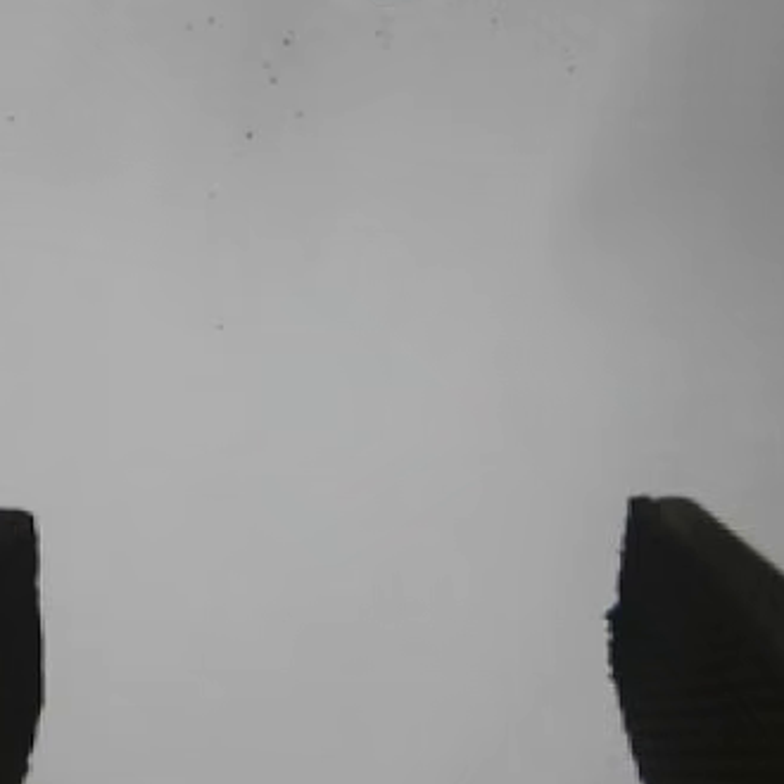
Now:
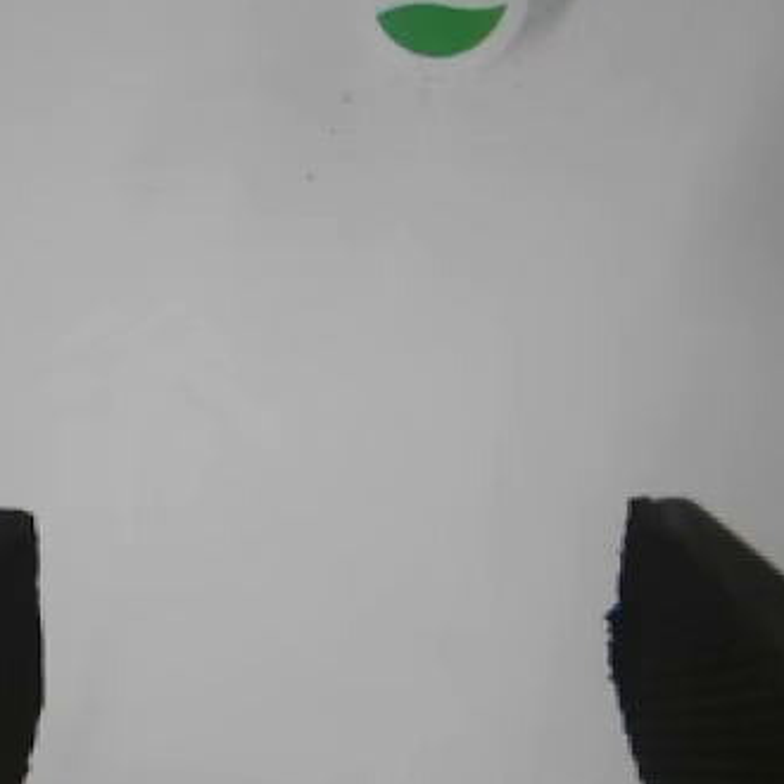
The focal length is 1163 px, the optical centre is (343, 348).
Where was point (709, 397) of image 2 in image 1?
[721, 376]
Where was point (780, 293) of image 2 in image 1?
out of view
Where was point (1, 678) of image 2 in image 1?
on the gripper
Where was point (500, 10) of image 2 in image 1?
out of view
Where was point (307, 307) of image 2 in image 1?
[256, 284]
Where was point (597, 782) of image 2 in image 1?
[595, 783]
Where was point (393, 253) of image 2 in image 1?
[352, 220]
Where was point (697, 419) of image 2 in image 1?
[707, 400]
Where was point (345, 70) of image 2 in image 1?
[288, 5]
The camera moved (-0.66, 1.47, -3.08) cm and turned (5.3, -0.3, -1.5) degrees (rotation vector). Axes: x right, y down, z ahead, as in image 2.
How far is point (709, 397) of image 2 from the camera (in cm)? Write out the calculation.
Match in image 1: (721, 376)
Lens distortion: small
Corrected for the turn = (721, 376) rotated by (-5.3, 0.3, 1.5) degrees = (728, 494)
Disparity in y = 494 - 397 = 97 px
Pixels from centre = 494 - 348 = 146 px
Depth = (focal length * move down - pixels from centre * move ahead) / disparity = (1163 * 1.47 - 146 * (-3.08)) / 97 = (1709.61 - (-449.68)) / 97 = 2159.29 / 97 = 22.3 cm
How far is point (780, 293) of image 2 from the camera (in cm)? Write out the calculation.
Match in image 1: out of view, so can't triangulate
Depth: about 21.2 cm
